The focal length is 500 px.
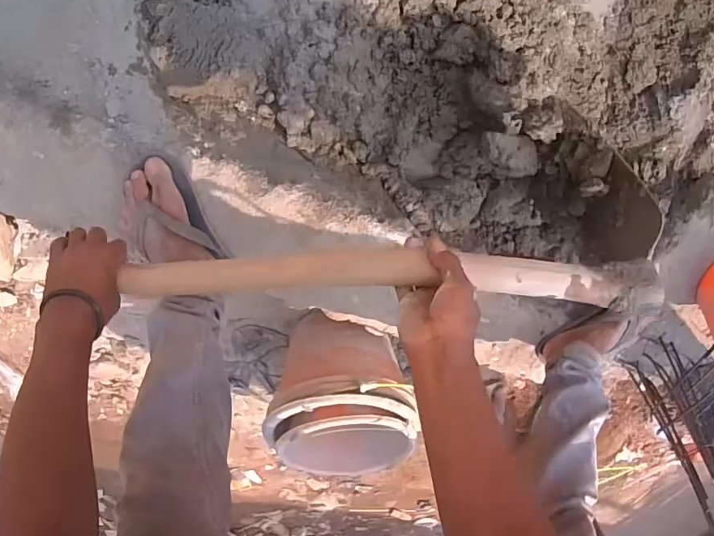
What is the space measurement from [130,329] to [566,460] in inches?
34.17

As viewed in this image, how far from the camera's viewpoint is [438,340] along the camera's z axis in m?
0.436

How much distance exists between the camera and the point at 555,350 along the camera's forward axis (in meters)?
0.889

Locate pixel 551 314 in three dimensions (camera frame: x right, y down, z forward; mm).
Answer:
(372, 83, 898)

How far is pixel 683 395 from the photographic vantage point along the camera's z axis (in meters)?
1.016

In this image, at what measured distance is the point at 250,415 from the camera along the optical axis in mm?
1229

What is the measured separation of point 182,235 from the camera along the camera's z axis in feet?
2.123

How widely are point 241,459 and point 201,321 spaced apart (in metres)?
0.931

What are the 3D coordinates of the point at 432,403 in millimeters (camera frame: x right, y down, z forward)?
(66, 117, 418)

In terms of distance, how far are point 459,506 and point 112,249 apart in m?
0.416

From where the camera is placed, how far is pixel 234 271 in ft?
1.582

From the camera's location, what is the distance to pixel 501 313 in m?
0.868

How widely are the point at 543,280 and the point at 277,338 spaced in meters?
0.666

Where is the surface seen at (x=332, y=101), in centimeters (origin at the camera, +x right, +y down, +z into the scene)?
(-3.8, -26.4, 76.0)

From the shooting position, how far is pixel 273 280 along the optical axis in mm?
475

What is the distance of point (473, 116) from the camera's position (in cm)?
74.5

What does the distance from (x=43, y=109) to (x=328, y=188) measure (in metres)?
0.444
